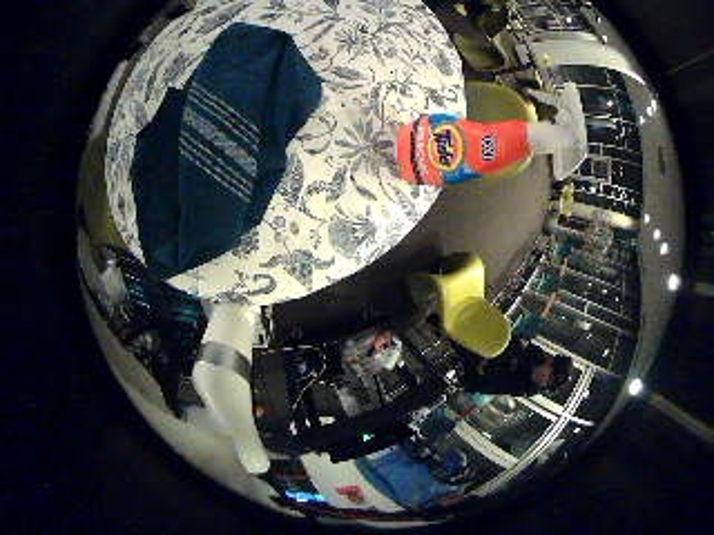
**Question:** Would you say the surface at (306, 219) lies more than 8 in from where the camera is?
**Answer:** yes

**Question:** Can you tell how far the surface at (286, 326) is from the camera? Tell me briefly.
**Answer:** It's 44.7 in away.

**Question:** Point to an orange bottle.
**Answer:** (462, 148)

